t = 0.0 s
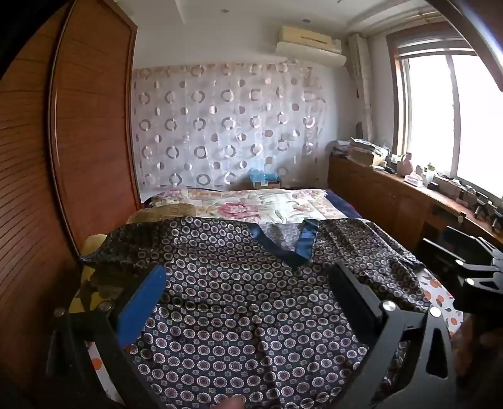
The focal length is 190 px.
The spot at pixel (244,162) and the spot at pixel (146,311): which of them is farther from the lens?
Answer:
Ranking the spot at pixel (244,162) and the spot at pixel (146,311) by depth, the farther comes out as the spot at pixel (244,162).
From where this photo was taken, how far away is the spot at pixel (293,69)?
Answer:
The spot at pixel (293,69) lies at roughly 176 centimeters from the camera.
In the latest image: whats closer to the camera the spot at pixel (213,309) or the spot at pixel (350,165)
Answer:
Of the spot at pixel (213,309) and the spot at pixel (350,165), the lower depth value goes to the spot at pixel (213,309).
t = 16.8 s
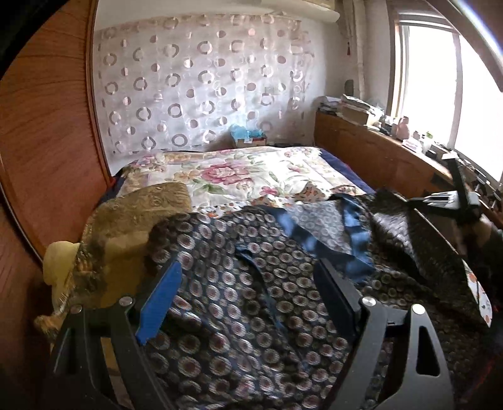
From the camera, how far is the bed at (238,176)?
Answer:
The estimated depth of the bed at (238,176) from the camera is 102 centimeters.
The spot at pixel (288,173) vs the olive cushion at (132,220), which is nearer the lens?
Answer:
Measured from the camera, the closer of the spot at pixel (288,173) and the olive cushion at (132,220) is the olive cushion at (132,220).
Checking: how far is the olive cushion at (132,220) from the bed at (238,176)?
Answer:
The direct distance between the olive cushion at (132,220) and the bed at (238,176) works out to 81 centimeters.
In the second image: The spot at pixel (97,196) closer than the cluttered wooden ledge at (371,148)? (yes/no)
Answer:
yes
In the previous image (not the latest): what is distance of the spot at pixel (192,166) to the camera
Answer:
The depth at the spot at pixel (192,166) is 208 centimeters.
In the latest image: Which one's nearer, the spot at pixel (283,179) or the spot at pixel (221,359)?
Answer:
For the spot at pixel (283,179) versus the spot at pixel (221,359), closer to the camera is the spot at pixel (221,359).
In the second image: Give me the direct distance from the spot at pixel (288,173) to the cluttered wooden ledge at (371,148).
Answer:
The cluttered wooden ledge at (371,148) lies at a distance from the spot at pixel (288,173) of about 97 centimeters.
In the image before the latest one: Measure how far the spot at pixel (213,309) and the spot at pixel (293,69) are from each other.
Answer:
The spot at pixel (213,309) and the spot at pixel (293,69) sit about 241 centimeters from each other.
